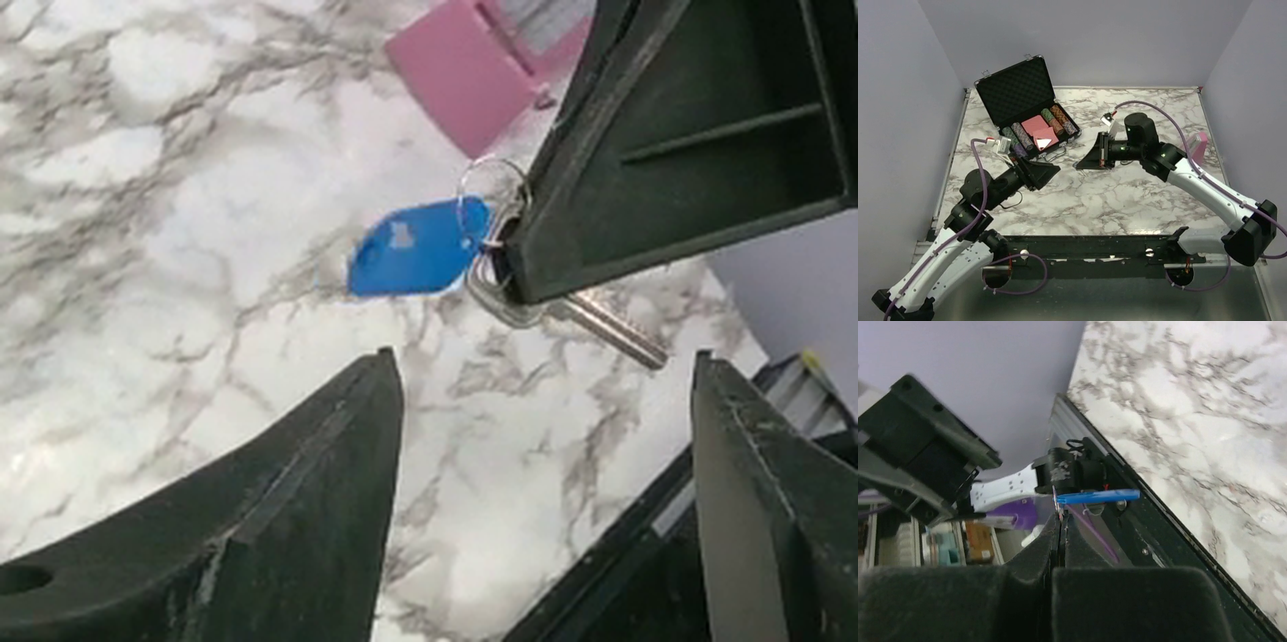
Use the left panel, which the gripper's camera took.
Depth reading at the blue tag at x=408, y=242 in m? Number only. 0.205
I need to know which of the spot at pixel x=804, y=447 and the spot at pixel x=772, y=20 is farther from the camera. spot at pixel x=772, y=20
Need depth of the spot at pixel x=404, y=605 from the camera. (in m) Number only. 0.511
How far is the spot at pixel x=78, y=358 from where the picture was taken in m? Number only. 0.463
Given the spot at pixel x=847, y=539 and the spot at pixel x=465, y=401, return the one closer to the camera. spot at pixel x=847, y=539
